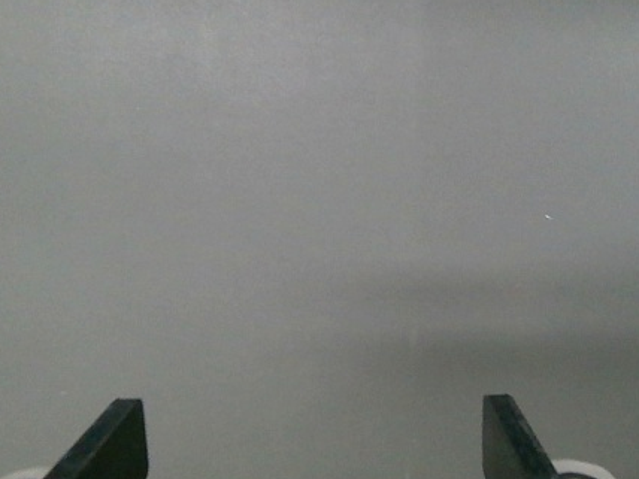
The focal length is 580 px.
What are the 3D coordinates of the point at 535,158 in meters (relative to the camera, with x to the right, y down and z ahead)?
(0.220, -0.082, 0.575)

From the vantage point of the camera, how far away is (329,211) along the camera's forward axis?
1.952 ft

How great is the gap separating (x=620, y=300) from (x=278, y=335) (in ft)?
1.200

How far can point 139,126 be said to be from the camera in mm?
588

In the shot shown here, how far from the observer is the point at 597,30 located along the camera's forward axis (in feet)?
1.796

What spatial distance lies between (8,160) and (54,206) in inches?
2.54

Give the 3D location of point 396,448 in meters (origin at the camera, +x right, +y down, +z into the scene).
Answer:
(0.085, 0.230, 0.643)

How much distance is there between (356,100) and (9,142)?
0.353 meters

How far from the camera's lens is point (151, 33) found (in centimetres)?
57.0

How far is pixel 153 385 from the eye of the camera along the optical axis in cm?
64.1

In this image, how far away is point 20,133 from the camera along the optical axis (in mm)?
594

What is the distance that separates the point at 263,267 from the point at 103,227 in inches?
6.68

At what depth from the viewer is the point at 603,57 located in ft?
1.812

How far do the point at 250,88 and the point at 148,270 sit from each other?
217mm

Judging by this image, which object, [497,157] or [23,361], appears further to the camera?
[23,361]

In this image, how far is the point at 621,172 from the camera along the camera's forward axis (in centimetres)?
57.4

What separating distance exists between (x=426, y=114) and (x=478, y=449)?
1.218 ft

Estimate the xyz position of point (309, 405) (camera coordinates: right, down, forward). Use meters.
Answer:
(-0.010, 0.179, 0.637)

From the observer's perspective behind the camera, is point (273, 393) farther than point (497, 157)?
Yes

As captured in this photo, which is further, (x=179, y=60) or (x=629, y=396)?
(x=629, y=396)

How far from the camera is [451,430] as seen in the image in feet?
2.085
